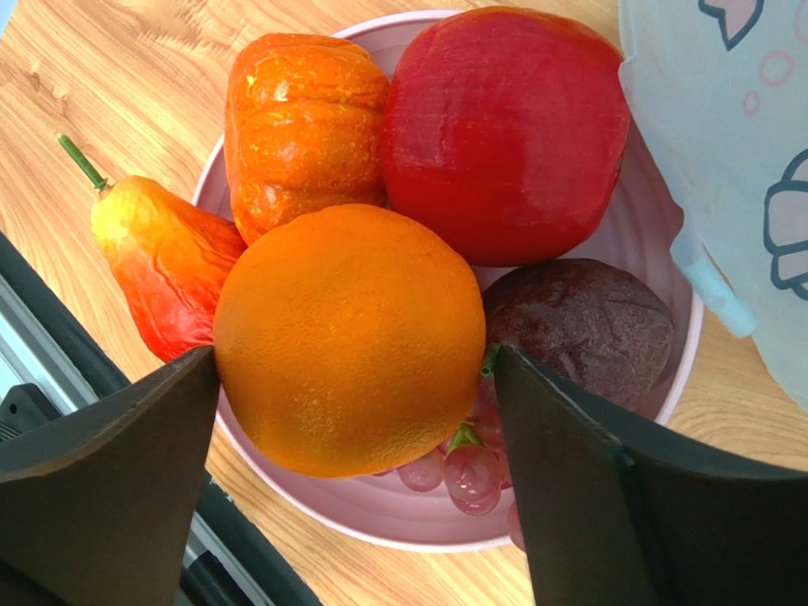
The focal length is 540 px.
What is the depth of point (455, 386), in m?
0.127
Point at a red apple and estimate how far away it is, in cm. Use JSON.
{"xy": [506, 110], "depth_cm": 14.0}
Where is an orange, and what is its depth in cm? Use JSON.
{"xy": [348, 325], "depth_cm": 12.0}
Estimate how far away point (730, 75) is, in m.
0.182
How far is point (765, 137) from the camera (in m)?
0.179
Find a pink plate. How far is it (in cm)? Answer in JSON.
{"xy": [397, 518], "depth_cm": 21.4}
